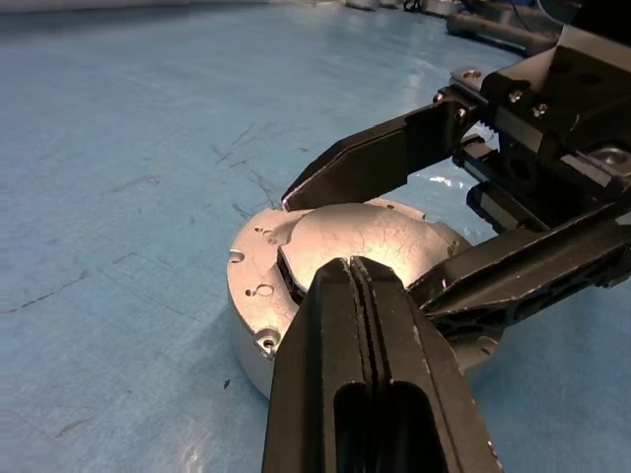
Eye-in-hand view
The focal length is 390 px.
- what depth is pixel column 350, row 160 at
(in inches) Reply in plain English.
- Along the camera's viewing axis, pixel column 350, row 160 is 5in out.
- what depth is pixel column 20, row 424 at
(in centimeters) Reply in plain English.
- From where the picture was taken, pixel column 20, row 424 is about 12cm away.
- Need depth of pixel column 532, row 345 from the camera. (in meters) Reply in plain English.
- In this image, the depth of pixel column 532, row 345 is roughly 0.17m.
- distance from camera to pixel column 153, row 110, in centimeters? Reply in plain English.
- The depth of pixel column 153, row 110 is 31cm.
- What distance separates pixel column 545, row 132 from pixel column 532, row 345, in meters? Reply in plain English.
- The distance from pixel column 545, row 132 to pixel column 532, row 345 is 0.11m.
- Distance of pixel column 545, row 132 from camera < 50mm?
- No.
